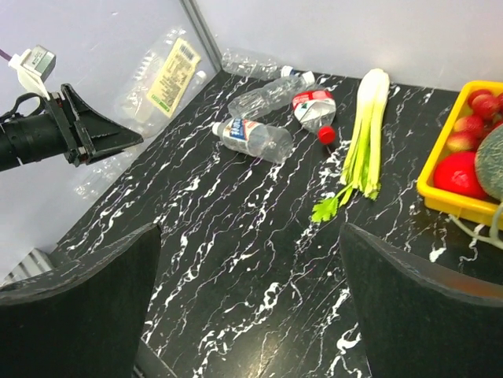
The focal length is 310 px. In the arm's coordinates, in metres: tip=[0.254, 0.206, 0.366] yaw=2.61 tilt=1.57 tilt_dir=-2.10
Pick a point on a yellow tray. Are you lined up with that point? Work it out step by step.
Yellow tray: at (475, 210)
Going straight down, the gripper lands at: (345, 367)
Offset right in the picture ≈ 0.211 m
Offset up in the picture ≈ 0.161 m
Picture right, in the arm's axes = (cos(yaw), sin(yaw)) = (cos(2.61), sin(2.61)) = (-0.862, 0.507)
Picture up, in the arm's axes = (-sin(yaw), cos(yaw)) = (-0.507, -0.862)
Move = offset right × picture right + offset up × picture up = 0.211 × (-0.862, 0.507) + 0.161 × (-0.507, -0.862) = (-0.264, -0.032) m
New position = tip + move = (0.254, 0.206) + (-0.264, -0.032) = (-0.010, 0.174) m
Distance to move = √((-0.264)² + (-0.032)²) = 0.266 m
Lined up (within 0.02 m)? 0.266 ≥ 0.02, so no
